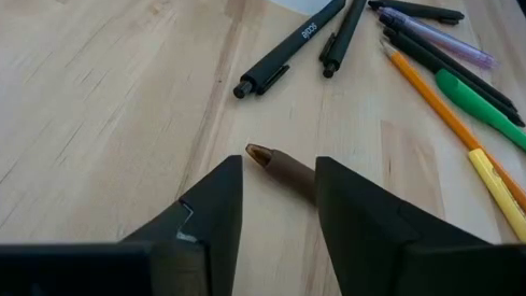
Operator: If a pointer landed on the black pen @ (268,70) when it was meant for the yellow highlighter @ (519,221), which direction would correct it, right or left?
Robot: Right
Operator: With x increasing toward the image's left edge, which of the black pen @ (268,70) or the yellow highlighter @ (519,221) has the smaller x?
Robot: The yellow highlighter
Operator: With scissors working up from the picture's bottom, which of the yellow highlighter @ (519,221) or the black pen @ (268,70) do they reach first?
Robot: The yellow highlighter
